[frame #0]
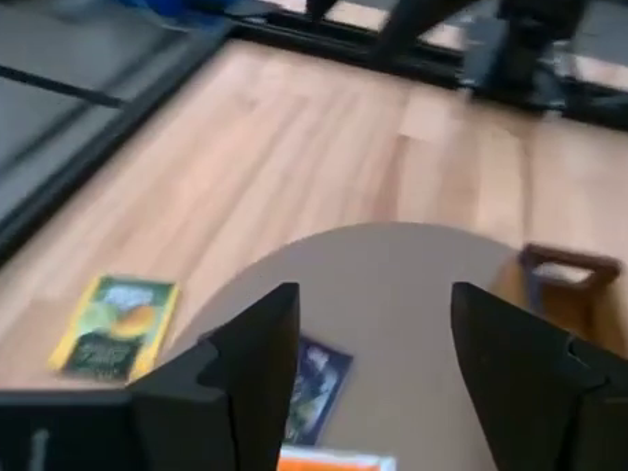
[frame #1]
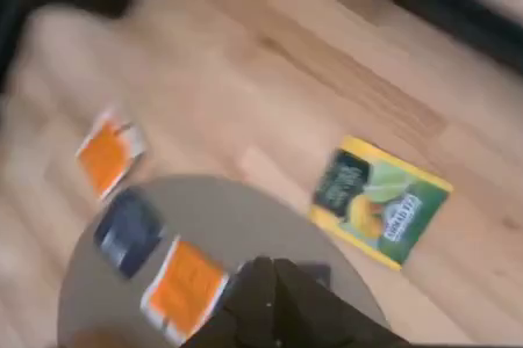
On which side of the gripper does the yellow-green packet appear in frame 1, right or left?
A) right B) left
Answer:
A
